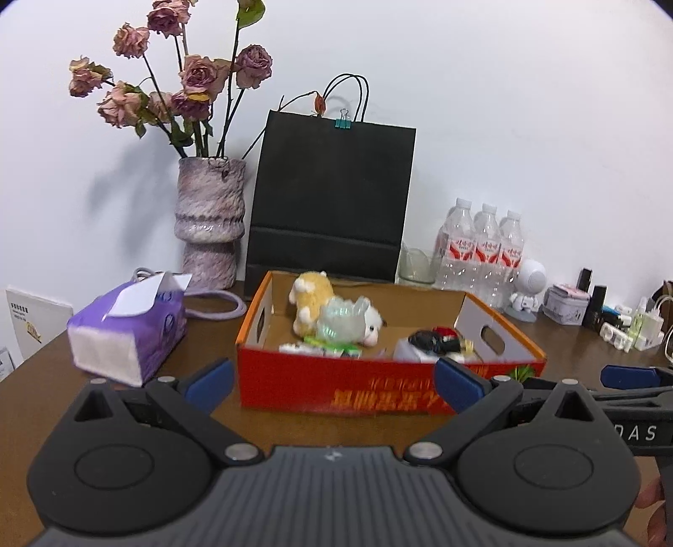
Q1. How much farther from the viewer is the surface at [194, 142] than the surface at [554, 399]?
a: 11.2 cm
b: 21.4 cm
c: 40.6 cm
d: 77.1 cm
A1. c

Q2. Is the surface at [269, 91] further back in the scene than the surface at [276, 383]?
a: No
b: Yes
A2. b

Q3. Let me know whether the surface at [597, 314] is farther from the camera than 40 cm.
a: No
b: Yes
A3. b

